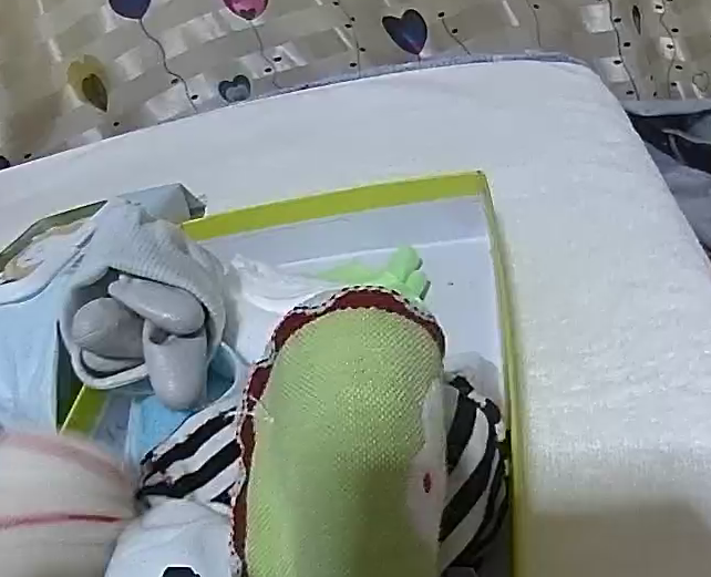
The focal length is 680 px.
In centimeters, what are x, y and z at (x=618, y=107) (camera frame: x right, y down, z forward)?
(17.5, -12.6, 42.5)

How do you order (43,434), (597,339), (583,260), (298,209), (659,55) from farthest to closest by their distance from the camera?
(659,55)
(298,209)
(583,260)
(597,339)
(43,434)

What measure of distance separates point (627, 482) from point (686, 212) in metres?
0.435

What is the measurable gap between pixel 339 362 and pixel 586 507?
11.0cm

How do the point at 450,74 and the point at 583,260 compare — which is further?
the point at 450,74

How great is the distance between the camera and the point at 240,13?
0.707 metres

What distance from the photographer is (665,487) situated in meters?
0.184

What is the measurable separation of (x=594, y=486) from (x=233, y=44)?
658 mm

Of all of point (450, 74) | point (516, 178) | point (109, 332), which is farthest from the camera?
point (450, 74)

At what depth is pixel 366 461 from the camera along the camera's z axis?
0.110 m

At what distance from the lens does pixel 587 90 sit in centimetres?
44.9

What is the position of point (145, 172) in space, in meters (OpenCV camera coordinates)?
(-0.160, -0.094, 0.508)

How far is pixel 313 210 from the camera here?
318 millimetres

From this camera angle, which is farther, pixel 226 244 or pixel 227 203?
pixel 227 203

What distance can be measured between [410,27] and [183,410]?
55.9 centimetres

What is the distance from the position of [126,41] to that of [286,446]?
0.700 meters

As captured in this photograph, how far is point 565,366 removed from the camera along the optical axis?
237 mm

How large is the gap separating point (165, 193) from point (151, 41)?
0.457 metres

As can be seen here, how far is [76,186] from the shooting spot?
0.533 meters

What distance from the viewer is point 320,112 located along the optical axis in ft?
1.673

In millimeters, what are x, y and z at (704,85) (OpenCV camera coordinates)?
(411, -257, 713)

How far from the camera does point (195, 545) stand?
152mm

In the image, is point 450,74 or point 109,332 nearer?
point 109,332
